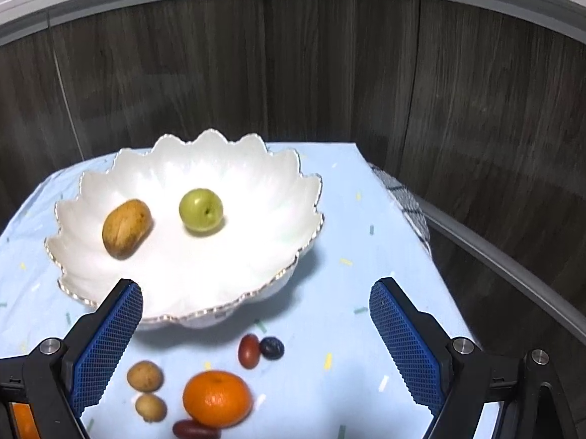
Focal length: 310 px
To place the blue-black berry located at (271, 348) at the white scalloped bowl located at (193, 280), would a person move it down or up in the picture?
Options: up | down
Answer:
up
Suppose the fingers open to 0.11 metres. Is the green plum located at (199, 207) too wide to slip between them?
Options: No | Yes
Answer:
No
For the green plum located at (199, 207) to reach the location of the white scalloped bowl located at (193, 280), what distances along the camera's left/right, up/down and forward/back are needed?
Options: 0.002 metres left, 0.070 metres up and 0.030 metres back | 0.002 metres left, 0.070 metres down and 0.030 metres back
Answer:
0.002 metres left, 0.070 metres down and 0.030 metres back
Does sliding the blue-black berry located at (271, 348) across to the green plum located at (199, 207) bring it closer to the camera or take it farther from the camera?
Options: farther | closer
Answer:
farther
